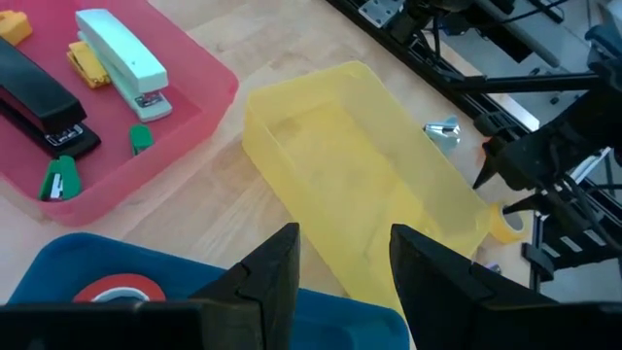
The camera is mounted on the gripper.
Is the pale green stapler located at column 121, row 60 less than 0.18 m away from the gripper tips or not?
No
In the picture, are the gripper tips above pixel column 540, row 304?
Yes
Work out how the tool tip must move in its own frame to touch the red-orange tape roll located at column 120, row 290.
0.146 m left, 0.094 m down, 0.083 m forward
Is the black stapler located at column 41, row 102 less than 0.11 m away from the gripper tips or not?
No
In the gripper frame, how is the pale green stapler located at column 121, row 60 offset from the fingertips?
0.183 m left, 0.059 m up, 0.201 m forward
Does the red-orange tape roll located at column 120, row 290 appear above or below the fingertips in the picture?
Below
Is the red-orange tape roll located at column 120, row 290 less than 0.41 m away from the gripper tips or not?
Yes
